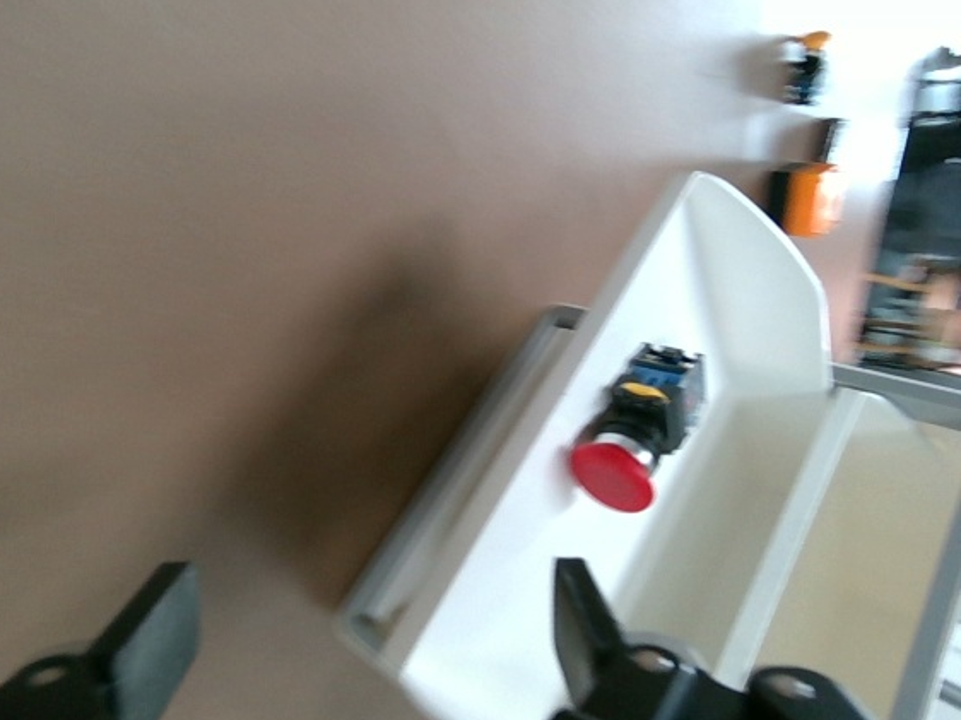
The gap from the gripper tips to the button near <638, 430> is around 20.2 centimetres.
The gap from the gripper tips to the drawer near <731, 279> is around 31.4 centimetres.
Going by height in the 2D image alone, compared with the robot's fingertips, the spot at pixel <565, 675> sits lower.
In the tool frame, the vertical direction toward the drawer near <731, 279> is up.
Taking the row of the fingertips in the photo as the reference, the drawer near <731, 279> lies above it.
